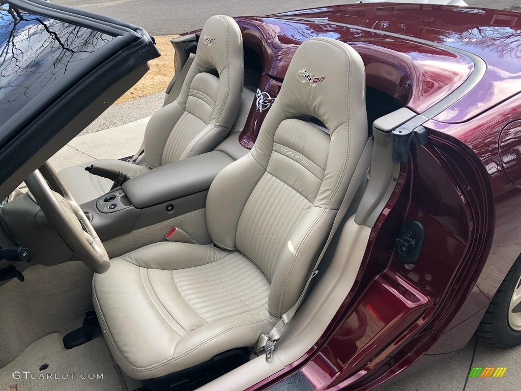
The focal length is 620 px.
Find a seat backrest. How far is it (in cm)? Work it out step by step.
Location: (294, 169)
Edges: (268, 306), (342, 44)
Size in the image = sqrt((342 - 268)^2 + (306 - 44)^2) = 272 px
Real size ≈ 68.5 cm
Distance = focal length * real size / size in the image = 620 * 68.5 / 272 = 156.1 cm
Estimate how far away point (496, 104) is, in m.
1.334
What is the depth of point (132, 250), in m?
1.811
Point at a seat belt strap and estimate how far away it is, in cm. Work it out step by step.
Location: (342, 211)
Edges: (265, 357), (373, 140)
Size in the image = sqrt((373 - 265)^2 + (357 - 140)^2) = 242 px
Real size ≈ 57.1 cm
Distance = focal length * real size / size in the image = 620 * 57.1 / 242 = 146.3 cm
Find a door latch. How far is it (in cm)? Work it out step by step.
Location: (410, 241)
Edges: (404, 262), (415, 220)
Size in the image = sqrt((415 - 404)^2 + (262 - 220)^2) = 43 px
Real size ≈ 9.9 cm
Distance = focal length * real size / size in the image = 620 * 9.9 / 43 = 142.7 cm
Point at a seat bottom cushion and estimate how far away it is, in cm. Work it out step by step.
Location: (178, 306)
Edges: (99, 317), (267, 294)
Size in the image = sqrt((267 - 99)^2 + (317 - 294)^2) = 170 px
Real size ≈ 43.9 cm
Distance = focal length * real size / size in the image = 620 * 43.9 / 170 = 160.1 cm
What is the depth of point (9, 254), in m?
1.222
